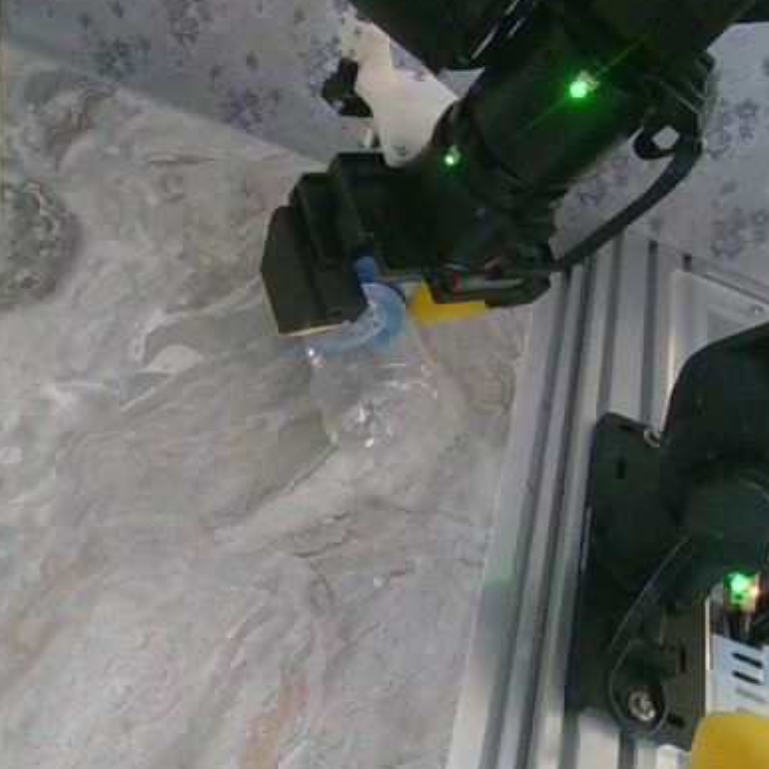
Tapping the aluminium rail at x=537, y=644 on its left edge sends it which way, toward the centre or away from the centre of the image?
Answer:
away from the centre
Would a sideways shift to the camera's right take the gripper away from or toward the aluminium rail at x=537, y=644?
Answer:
toward
